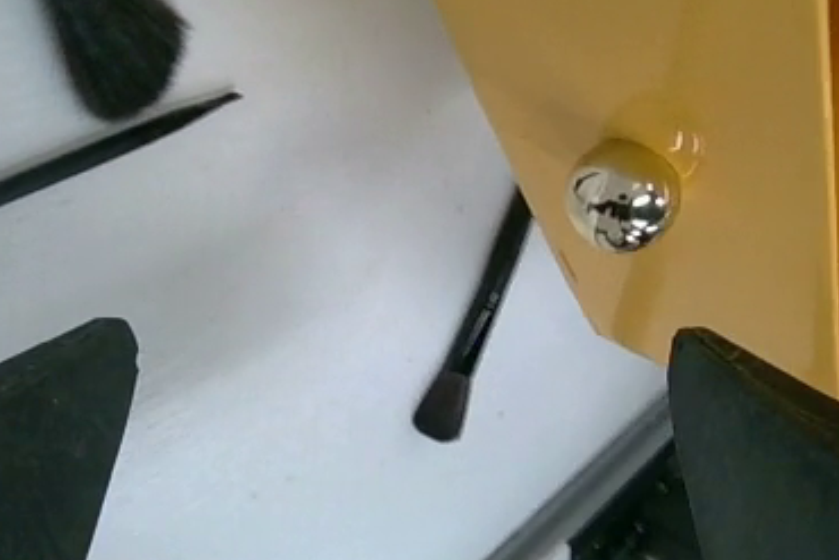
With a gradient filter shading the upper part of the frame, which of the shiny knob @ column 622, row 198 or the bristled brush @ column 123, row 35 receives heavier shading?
the bristled brush
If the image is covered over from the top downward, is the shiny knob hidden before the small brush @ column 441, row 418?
yes
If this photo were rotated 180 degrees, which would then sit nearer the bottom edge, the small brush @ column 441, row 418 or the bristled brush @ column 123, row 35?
the bristled brush
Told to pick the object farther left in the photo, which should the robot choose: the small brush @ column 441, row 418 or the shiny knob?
the small brush
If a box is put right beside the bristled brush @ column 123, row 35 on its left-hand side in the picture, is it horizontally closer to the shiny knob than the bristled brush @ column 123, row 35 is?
no
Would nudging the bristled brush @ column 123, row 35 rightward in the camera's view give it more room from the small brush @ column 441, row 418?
no
